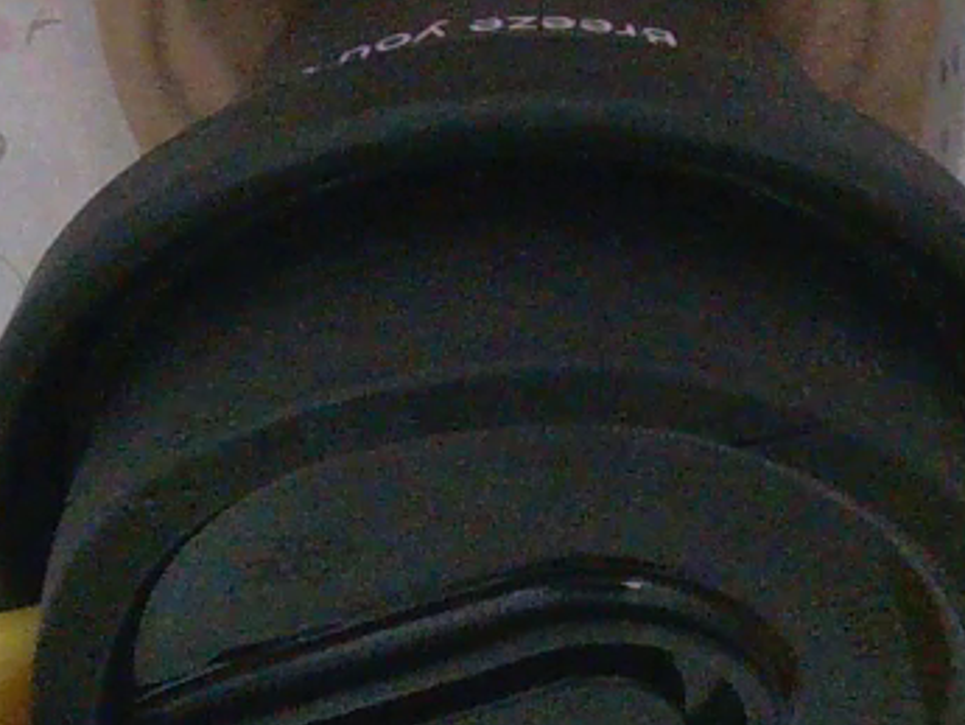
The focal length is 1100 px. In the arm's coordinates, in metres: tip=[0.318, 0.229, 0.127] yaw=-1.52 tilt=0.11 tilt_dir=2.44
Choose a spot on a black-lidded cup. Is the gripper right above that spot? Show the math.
Black-lidded cup: pixel (521, 404)
Where the gripper would land: (536, 647)
Gap right in the picture: about 0.001 m
Gap up in the picture: about 0.038 m
Picture right, in the arm's axes = (cos(yaw), sin(yaw)) = (cos(-1.52), sin(-1.52)) = (0.051, -0.999)
Picture up, in the arm's axes = (-sin(yaw), cos(yaw)) = (0.999, 0.051)
Move = gap right * picture right + gap up * picture up = 0.001 * (0.051, -0.999) + 0.038 * (0.999, 0.051) = (0.038, 0.001) m
Goal = tip + move = (0.318, 0.229) + (0.038, 0.001) = (0.356, 0.230) m
Length of the move = sqrt(0.038^2 + 0.001^2) = 0.038 m
Lined up (within 0.02 m)? 0.038 >= 0.02, so no
